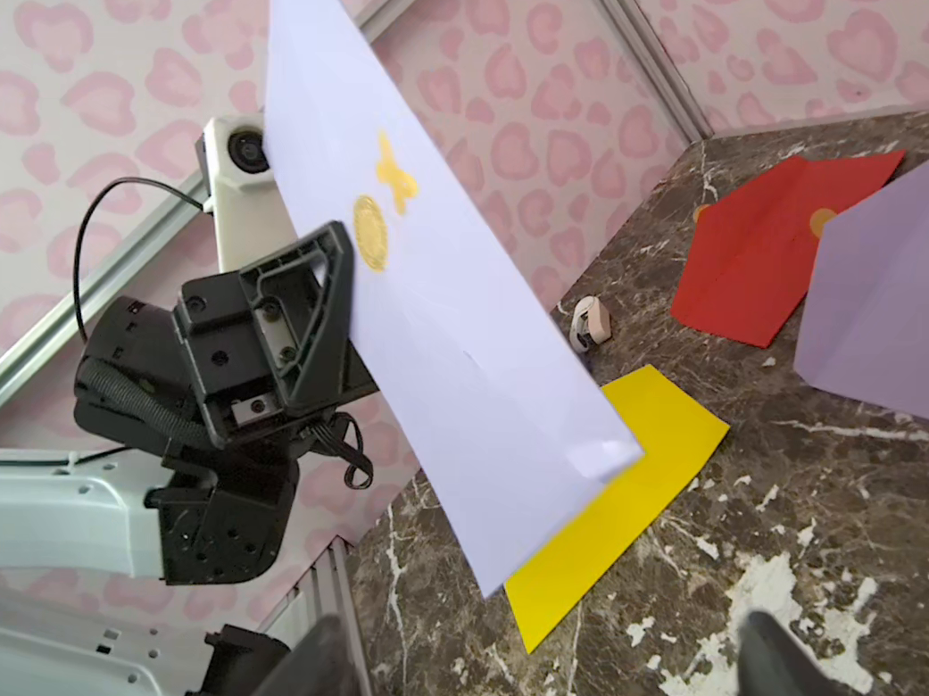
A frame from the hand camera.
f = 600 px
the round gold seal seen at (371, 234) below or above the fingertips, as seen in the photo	Above.
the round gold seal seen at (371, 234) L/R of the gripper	Left.
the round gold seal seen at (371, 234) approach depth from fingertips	132 millimeters.
